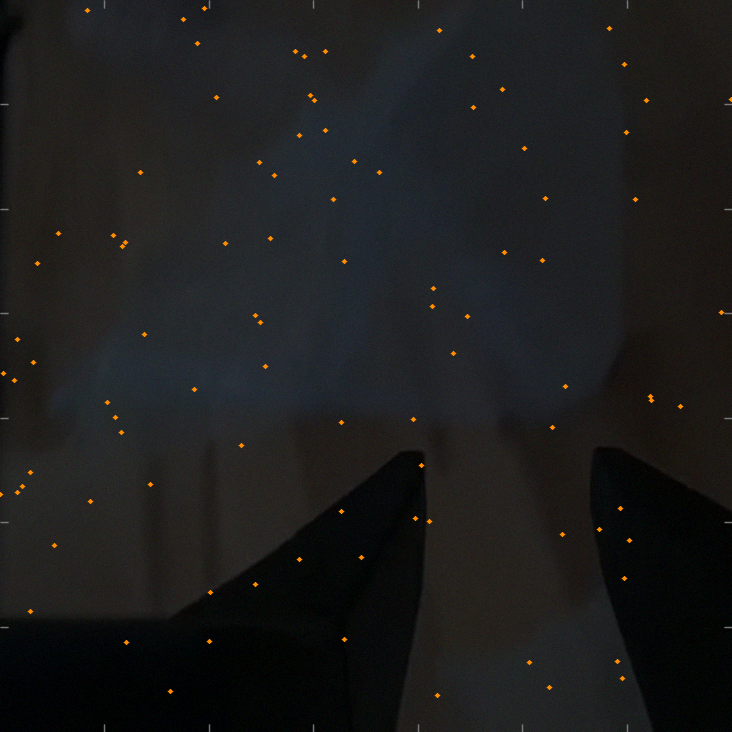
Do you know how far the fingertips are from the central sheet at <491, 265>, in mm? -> 187 millimeters
